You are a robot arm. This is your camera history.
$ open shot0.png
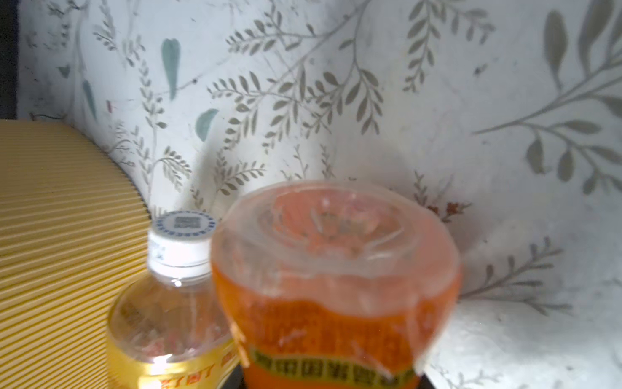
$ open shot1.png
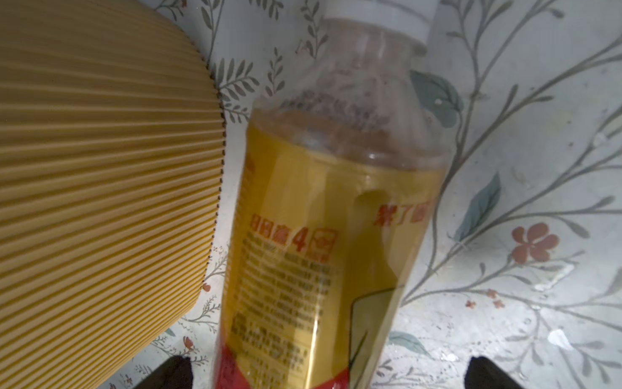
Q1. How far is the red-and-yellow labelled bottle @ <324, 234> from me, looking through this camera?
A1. about 70 millimeters

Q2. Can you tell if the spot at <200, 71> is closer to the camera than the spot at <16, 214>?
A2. no

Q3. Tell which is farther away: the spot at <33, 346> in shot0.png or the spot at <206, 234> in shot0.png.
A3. the spot at <33, 346> in shot0.png

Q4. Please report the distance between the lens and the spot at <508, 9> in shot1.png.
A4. about 93 millimeters

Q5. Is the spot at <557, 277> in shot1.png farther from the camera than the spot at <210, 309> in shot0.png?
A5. no

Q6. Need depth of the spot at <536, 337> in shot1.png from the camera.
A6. about 108 millimeters

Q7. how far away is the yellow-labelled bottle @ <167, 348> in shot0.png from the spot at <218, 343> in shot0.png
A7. about 20 millimeters

